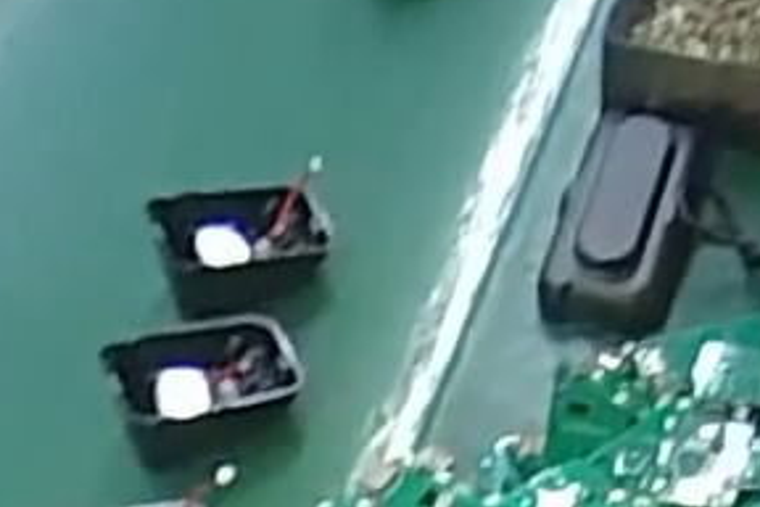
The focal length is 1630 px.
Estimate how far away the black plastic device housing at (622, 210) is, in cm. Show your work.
Edges: (661, 118), (593, 334)
Physical size ≈ 9.1 cm
Apparent size = √((661 − 593)² + (334 − 118)²) = 226 px
Distance from the camera = focal length × physical size ÷ apparent size = 1630 × 9.1 ÷ 226 = 65.6 cm
